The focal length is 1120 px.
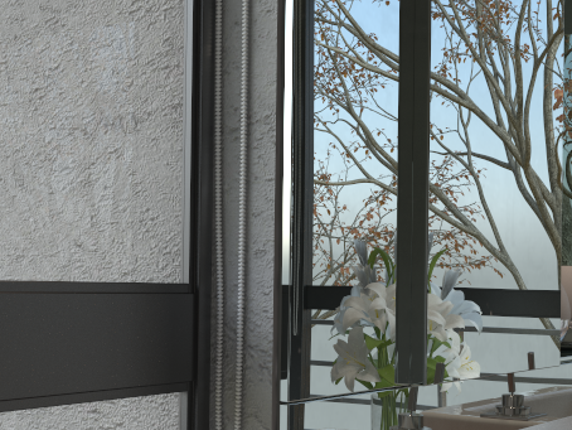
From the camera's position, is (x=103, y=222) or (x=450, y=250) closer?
(x=450, y=250)

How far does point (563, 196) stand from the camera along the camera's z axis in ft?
6.66

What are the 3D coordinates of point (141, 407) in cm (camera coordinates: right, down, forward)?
(-63, 85, 487)

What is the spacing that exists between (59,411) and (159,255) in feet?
2.76

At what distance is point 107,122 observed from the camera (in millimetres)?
5364

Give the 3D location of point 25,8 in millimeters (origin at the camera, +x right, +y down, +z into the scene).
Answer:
(-1180, -935, 5107)

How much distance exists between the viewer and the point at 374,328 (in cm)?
107

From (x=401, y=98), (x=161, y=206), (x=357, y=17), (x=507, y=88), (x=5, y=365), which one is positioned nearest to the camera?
(x=5, y=365)

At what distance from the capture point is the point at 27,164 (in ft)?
17.5

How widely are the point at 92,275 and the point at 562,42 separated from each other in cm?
382

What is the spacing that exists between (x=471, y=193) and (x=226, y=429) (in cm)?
42

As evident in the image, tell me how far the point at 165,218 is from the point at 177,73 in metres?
0.67

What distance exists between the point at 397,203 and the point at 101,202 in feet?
13.4

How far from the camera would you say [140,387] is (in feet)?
2.99

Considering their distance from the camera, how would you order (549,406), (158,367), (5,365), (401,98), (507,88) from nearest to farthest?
(5,365) → (158,367) → (401,98) → (507,88) → (549,406)

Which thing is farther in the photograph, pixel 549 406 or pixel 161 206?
pixel 161 206

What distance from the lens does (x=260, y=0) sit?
0.98m

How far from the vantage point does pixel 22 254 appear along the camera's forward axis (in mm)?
5215

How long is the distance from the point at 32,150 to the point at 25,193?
0.21 metres

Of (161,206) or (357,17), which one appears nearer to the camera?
(357,17)

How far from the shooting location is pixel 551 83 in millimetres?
1435

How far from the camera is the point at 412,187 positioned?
45.1 inches

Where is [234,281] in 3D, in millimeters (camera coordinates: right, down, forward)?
(-45, 58, 973)
